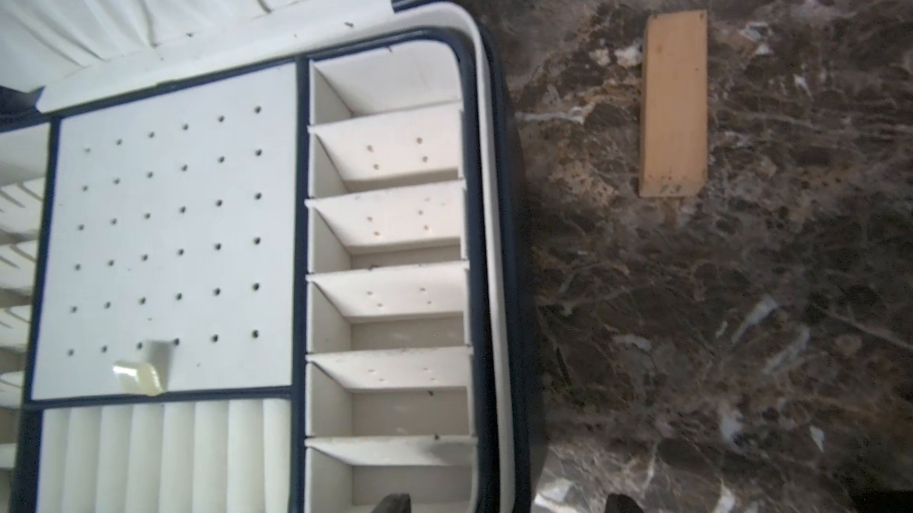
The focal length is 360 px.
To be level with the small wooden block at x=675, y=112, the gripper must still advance 10.7 cm.
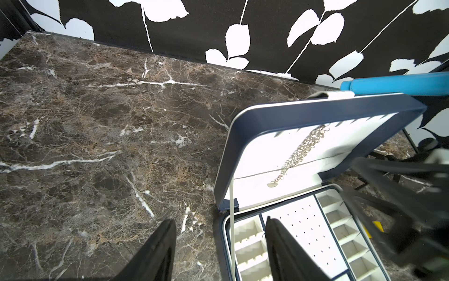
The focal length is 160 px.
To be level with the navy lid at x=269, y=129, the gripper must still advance 5.5 cm.
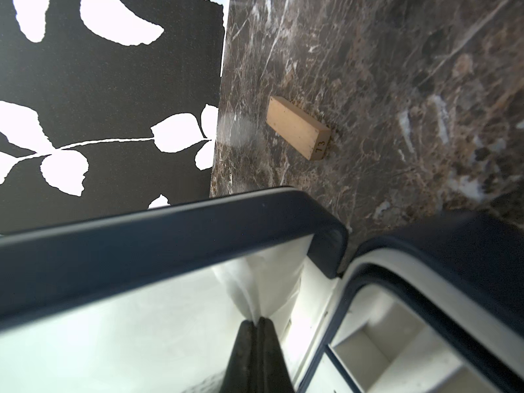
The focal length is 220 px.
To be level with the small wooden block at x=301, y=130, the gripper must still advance 12.6 cm.
